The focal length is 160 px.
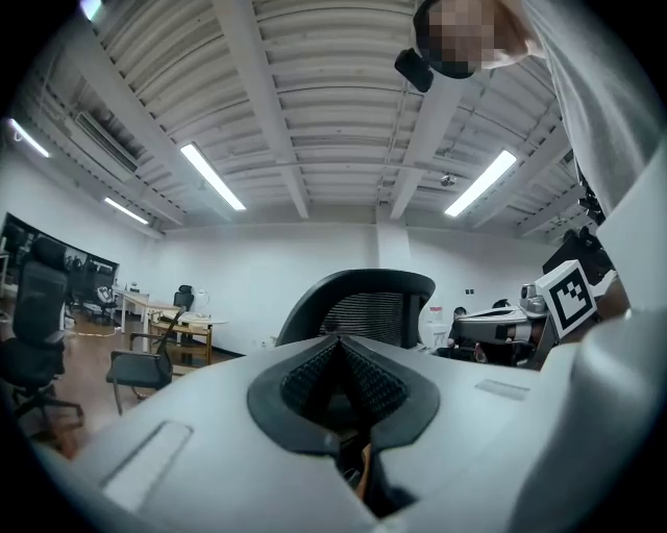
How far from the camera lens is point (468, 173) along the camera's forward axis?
1.684 metres

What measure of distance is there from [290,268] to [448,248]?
2922 mm

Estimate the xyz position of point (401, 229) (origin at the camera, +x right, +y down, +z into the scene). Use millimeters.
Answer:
(1129, -586, 2513)

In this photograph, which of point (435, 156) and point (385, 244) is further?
point (385, 244)

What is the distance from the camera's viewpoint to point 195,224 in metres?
2.895

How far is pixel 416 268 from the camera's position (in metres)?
2.534

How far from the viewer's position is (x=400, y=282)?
0.615 feet

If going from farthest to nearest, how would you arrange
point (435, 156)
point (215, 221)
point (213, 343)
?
point (215, 221) → point (213, 343) → point (435, 156)

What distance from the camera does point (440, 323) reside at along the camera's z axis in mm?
1963

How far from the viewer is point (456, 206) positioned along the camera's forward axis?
169.8 centimetres

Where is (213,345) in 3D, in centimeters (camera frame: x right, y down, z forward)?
(-224.2, 149.8, 228.0)

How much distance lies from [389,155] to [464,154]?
1019 millimetres

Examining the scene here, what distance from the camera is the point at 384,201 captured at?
262.0 cm

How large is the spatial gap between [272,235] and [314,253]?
0.873 metres

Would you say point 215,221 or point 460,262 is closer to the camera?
point 460,262

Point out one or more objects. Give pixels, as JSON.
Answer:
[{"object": "mesh backrest", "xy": [368, 309]}]

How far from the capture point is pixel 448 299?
93.14 inches

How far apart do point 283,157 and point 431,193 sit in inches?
91.93
